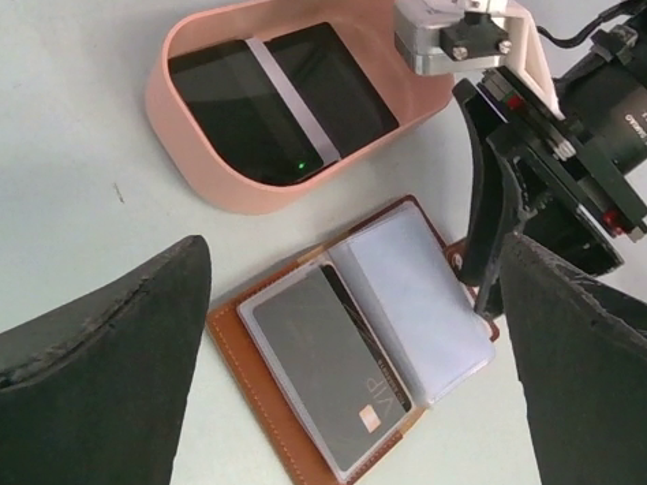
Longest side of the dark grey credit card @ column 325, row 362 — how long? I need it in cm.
8.7 centimeters
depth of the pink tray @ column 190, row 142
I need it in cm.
26.8 centimeters
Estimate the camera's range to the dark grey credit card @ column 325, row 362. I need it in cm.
28.2 centimeters
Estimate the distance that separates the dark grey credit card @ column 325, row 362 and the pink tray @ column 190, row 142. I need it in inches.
4.8 inches
